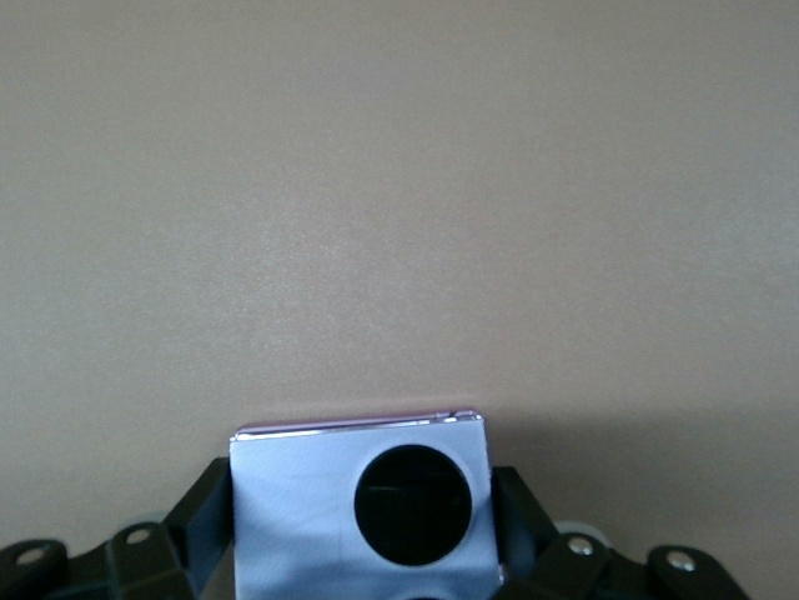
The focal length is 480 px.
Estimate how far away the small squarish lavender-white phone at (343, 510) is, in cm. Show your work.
Physical span ≈ 7.2 cm
Edges: (235, 515), (490, 504)
Apparent span = √((490 − 235)² + (515 − 504)²) = 255 px
Distance = focal length × physical span ÷ apparent span = 480 × 7.2 ÷ 255 = 13.6 cm
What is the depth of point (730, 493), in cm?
14.5
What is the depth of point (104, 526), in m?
0.153
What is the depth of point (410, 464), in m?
0.133
